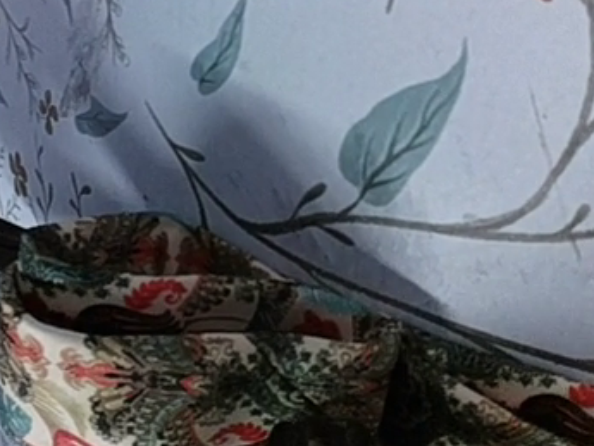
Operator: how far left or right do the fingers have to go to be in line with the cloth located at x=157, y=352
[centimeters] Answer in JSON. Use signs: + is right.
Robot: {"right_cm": -2.5}
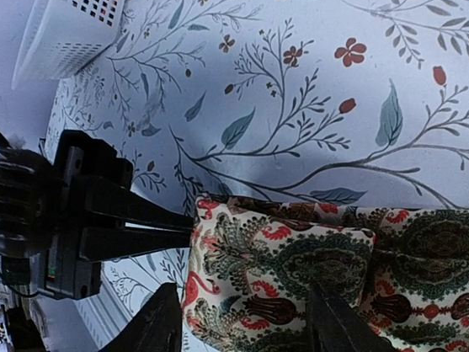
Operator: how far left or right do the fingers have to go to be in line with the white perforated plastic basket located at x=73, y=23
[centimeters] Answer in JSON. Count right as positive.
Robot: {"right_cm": -18.3}
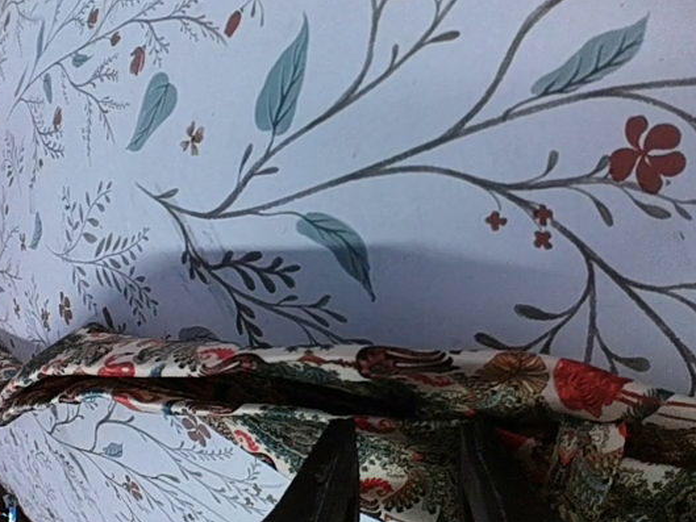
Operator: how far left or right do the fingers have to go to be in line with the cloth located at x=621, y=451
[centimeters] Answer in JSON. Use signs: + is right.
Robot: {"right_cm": 4.3}
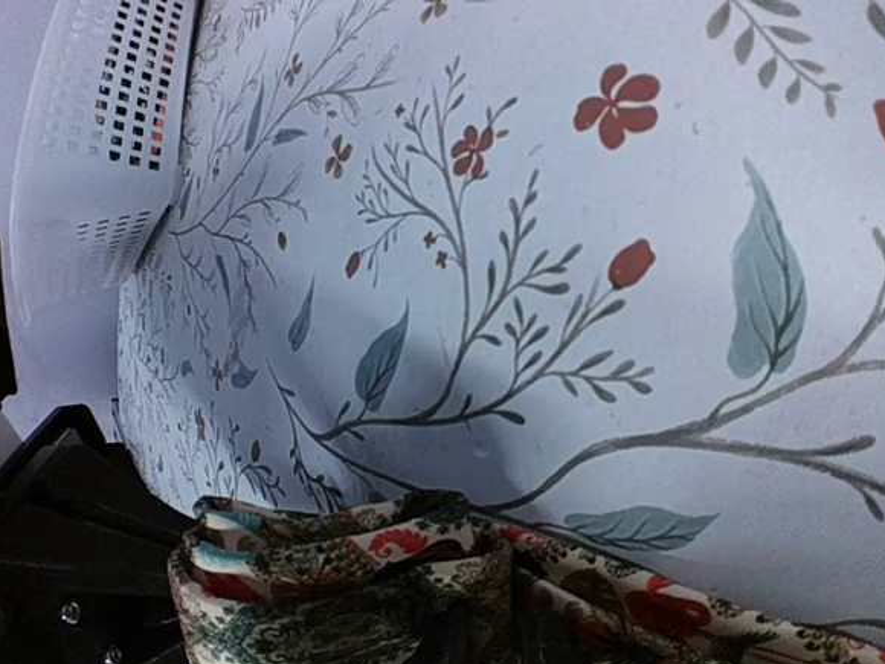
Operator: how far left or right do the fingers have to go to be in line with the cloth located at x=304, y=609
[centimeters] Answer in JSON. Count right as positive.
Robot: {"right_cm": -3.2}
